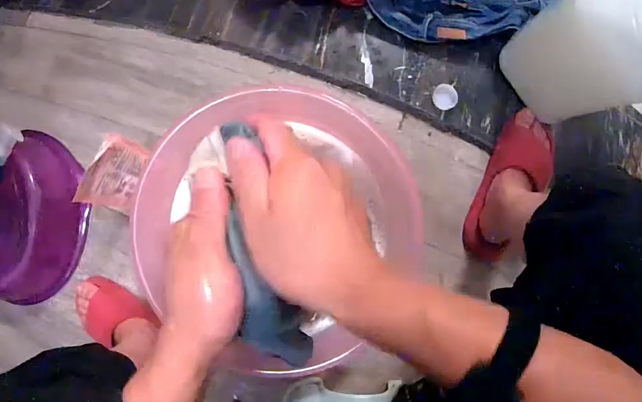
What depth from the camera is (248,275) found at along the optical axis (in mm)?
231

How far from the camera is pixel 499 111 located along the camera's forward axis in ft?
2.020

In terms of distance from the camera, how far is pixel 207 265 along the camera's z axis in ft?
0.706

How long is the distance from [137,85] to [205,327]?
2.015 ft

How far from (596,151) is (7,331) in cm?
119.5

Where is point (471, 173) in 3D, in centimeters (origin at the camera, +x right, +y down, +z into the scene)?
(24.9, -5.0, 63.5)

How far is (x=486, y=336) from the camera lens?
185mm

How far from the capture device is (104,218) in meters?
0.623

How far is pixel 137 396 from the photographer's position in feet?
0.656

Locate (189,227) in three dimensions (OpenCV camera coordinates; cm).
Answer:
(-7.4, 1.5, 21.9)

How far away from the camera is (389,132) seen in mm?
631

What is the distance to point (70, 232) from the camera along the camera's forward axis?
597 mm

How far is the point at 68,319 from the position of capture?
62.5 cm

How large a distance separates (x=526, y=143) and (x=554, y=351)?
1.670ft

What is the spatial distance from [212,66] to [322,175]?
0.513 metres

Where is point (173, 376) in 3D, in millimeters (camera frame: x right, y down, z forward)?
(-84, 100, 203)
